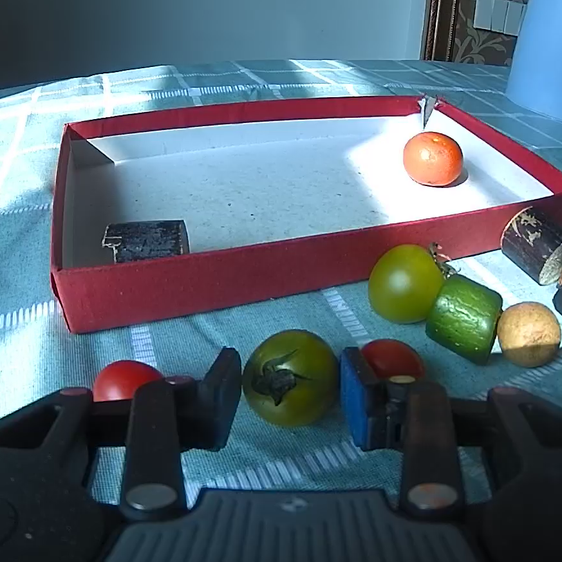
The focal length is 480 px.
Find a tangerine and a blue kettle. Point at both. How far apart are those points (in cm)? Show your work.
Tangerine: pixel (432, 158), depth ≈ 31.9 cm
Blue kettle: pixel (561, 35), depth ≈ 51.8 cm
Difference in the image plane ≈ 33.4 cm
Depth difference = 51.8 - 31.9 = 19.9 cm
Straight-line distance = √(difference in the image plane² + depth difference²) = √(33.4² + 19.9²) = 38.9 cm
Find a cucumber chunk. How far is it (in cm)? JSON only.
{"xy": [465, 318], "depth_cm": 18.3}
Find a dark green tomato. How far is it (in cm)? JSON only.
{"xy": [291, 385], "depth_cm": 14.1}
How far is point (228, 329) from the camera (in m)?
0.203
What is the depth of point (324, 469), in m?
0.144
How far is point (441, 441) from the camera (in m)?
0.075
